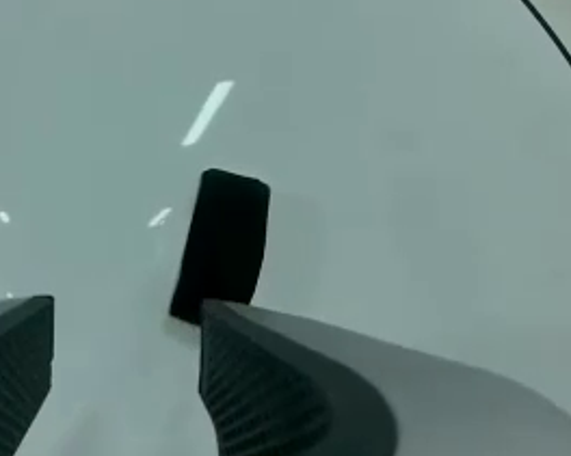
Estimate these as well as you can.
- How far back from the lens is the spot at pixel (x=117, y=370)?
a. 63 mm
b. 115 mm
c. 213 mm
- c. 213 mm
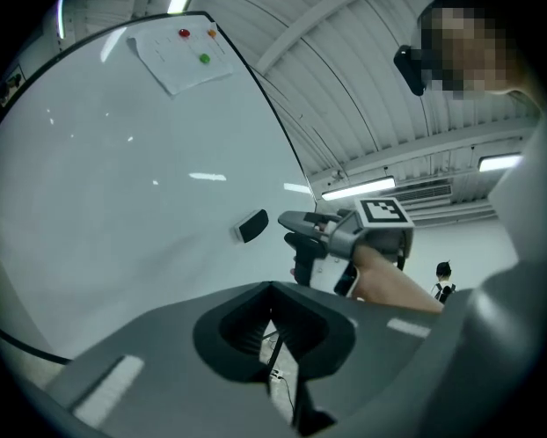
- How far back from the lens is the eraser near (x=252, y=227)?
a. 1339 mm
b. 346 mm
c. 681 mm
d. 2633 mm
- b. 346 mm
